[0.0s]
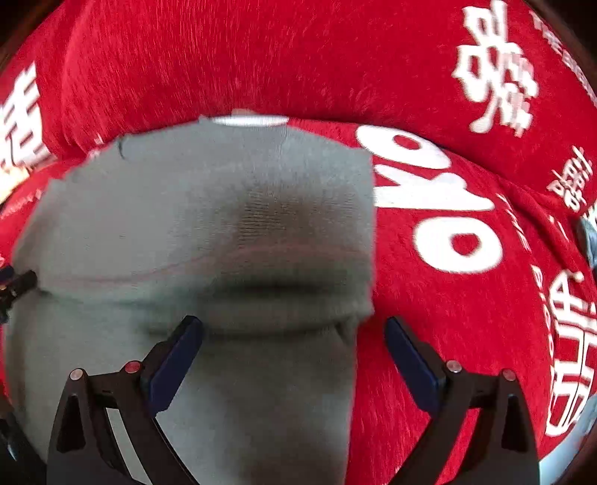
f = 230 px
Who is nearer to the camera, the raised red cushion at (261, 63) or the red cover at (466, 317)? The red cover
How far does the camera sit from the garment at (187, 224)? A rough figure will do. 15 cm
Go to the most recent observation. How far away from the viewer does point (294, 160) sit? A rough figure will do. 18 cm
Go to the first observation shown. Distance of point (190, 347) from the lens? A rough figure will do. 10 cm
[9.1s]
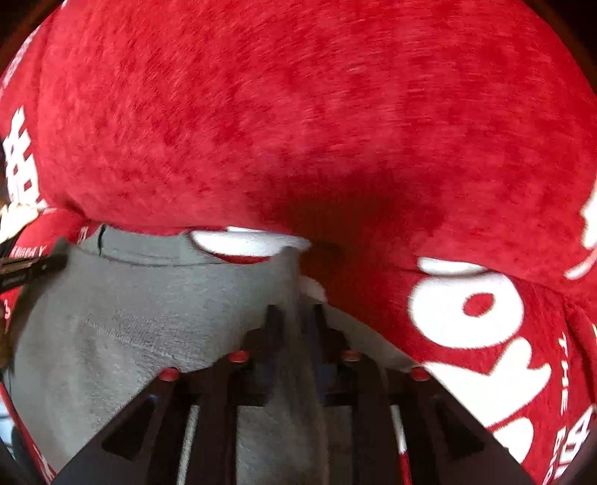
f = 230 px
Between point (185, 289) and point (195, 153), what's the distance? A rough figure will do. 9 cm
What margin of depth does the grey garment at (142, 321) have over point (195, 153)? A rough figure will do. 3 cm
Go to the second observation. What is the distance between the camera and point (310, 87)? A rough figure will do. 7 cm
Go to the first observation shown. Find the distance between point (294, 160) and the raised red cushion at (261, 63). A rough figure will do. 11 cm
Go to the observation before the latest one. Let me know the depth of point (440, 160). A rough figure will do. 21 cm
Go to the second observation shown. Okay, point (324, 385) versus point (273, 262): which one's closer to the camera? Point (324, 385)
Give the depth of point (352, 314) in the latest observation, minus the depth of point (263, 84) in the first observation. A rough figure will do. -4 cm
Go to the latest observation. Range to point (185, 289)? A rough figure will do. 15 cm
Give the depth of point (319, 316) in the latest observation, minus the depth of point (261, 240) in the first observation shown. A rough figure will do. -4 cm
